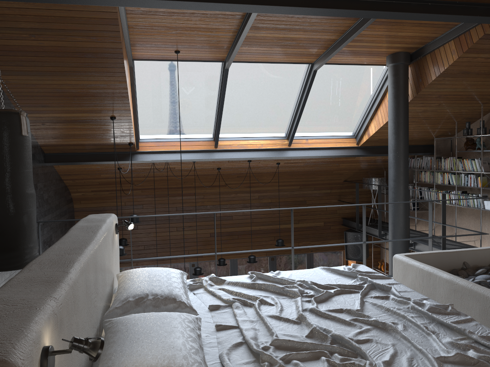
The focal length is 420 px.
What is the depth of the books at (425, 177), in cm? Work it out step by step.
Edges: (418, 177), (434, 177)
True size ≈ 29.3 cm
Size in the image = 434 − 418 = 16 px
Depth = focal length × true size / size in the image = 420 × 29.3 / 16 = 769.1 cm
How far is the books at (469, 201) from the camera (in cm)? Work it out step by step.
Edges: (460, 199), (479, 199)
True size ≈ 31.1 cm
Size in the image = 479 − 460 = 19 px
Depth = focal length × true size / size in the image = 420 × 31.1 / 19 = 687.5 cm
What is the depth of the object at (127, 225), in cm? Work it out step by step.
Edges: (116, 227), (134, 224)
True size ≈ 13.8 cm
Size in the image = √((134 − 116)² + (227 − 224)²) = 18 px
Depth = focal length × true size / size in the image = 420 × 13.8 / 18 = 322.0 cm
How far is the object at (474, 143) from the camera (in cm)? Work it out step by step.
Edges: (463, 144), (485, 144)
True size ≈ 35.0 cm
Size in the image = 485 − 463 = 22 px
Depth = focal length × true size / size in the image = 420 × 35.0 / 22 = 668.2 cm
